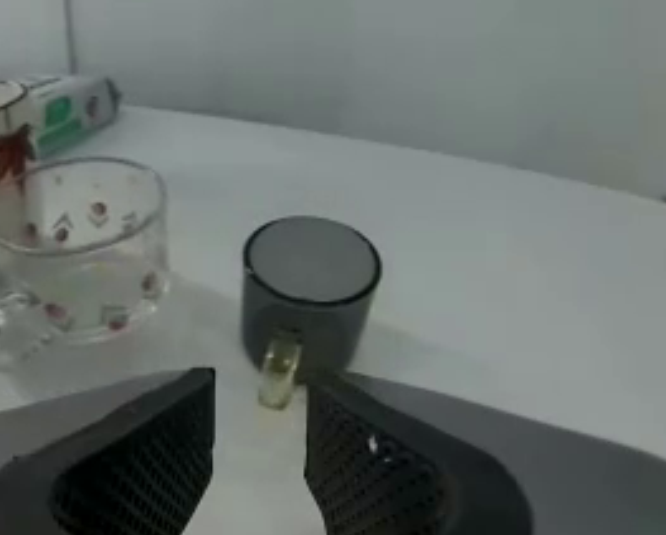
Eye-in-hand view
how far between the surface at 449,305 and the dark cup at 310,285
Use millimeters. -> 111 millimeters.
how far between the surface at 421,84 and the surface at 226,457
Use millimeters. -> 489 millimeters.
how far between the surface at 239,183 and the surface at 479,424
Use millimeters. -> 222 millimeters.
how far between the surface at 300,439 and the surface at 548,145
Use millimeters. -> 562 millimeters.
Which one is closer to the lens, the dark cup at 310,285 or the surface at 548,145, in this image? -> The dark cup at 310,285.
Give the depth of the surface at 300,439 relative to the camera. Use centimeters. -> 14.5 centimeters.
